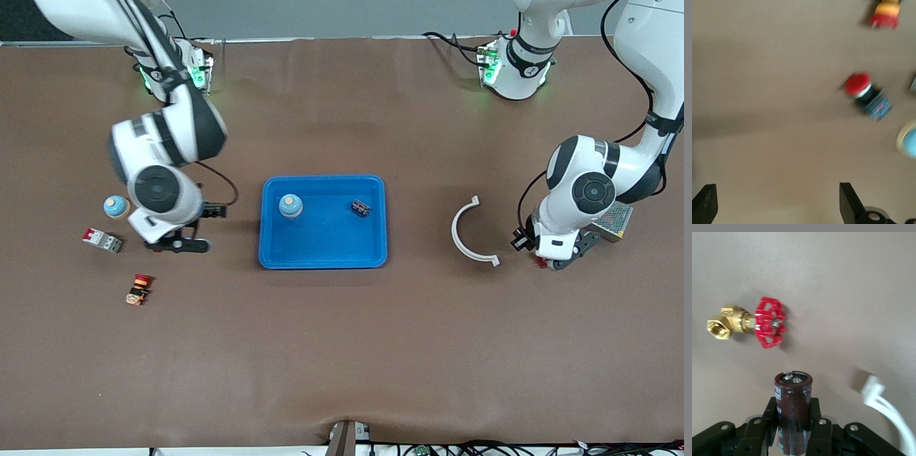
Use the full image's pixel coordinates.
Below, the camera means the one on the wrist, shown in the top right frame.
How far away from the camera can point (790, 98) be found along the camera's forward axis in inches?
12.30

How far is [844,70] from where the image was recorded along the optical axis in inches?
12.57

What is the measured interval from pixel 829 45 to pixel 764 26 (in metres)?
0.094

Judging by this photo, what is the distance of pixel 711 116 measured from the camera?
0.290 m

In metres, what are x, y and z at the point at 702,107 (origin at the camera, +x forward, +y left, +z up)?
(0.282, 0.142, 0.006)

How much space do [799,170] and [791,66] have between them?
0.186m

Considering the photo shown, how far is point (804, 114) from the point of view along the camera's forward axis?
1.081ft

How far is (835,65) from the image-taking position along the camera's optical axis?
31.2cm

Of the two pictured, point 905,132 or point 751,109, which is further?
point 905,132

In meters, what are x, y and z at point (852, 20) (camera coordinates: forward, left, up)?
(0.293, -0.067, 0.128)

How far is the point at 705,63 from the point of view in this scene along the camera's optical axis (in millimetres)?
261

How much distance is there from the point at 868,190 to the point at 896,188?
6.9 cm

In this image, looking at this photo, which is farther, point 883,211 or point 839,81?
point 883,211

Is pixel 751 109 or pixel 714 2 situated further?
pixel 751 109

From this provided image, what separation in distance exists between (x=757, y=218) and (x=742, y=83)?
10.32 inches

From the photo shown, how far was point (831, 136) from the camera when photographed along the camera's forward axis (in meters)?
0.361

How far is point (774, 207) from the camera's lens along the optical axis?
0.388 metres
